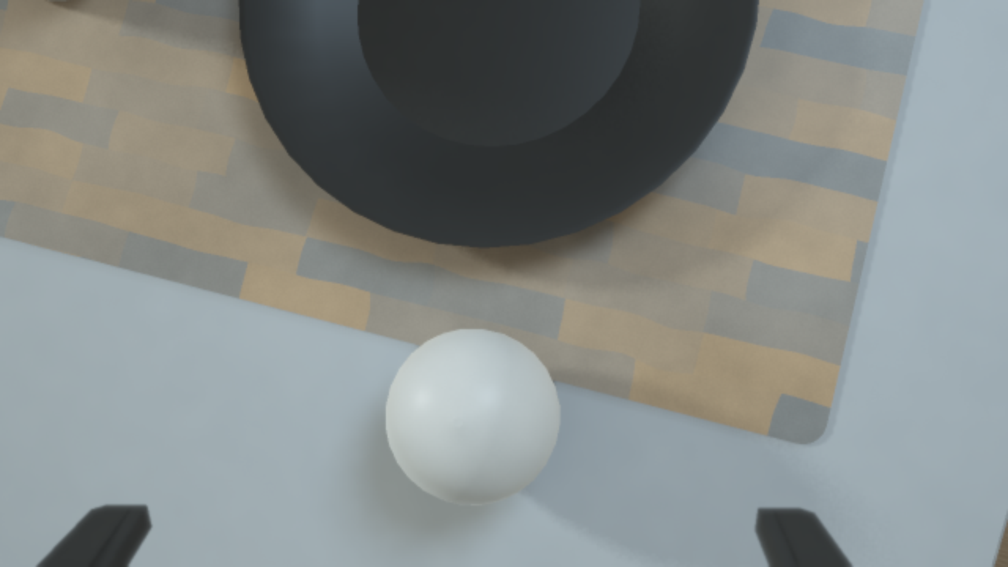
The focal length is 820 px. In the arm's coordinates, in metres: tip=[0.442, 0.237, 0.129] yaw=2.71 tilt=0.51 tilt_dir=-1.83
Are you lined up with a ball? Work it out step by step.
Ball: pixel (473, 416)
Going straight down, the gripper lands at: (537, 423)
Offset right in the picture ≈ -0.021 m
Offset up in the picture ≈ 0.003 m
Picture right, in the arm's axes = (cos(yaw), sin(yaw)) = (cos(2.71), sin(2.71)) = (-0.908, 0.418)
Picture up, in the arm's axes = (-sin(yaw), cos(yaw)) = (-0.418, -0.908)
Move = offset right · picture right + offset up · picture up = -0.021 · (-0.908, 0.418) + 0.003 · (-0.418, -0.908) = (0.018, -0.012) m
New position = tip + move = (0.442, 0.237) + (0.018, -0.012) = (0.460, 0.225) m
Length of the move = √(0.018² + (-0.012)²) = 0.022 m
Lined up (within 0.02 m)? 0.022 ≥ 0.02, so no
